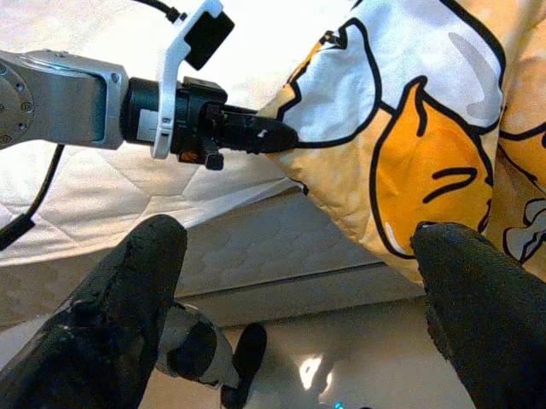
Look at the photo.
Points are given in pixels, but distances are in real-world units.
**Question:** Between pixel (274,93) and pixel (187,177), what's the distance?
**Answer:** 0.129 m

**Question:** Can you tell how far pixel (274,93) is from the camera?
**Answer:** 0.342 m

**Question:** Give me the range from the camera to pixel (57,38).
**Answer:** 0.531 m

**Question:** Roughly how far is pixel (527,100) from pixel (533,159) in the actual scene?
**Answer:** 0.047 m

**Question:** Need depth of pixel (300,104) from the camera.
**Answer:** 0.308 m

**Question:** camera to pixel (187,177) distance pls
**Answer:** 0.374 m

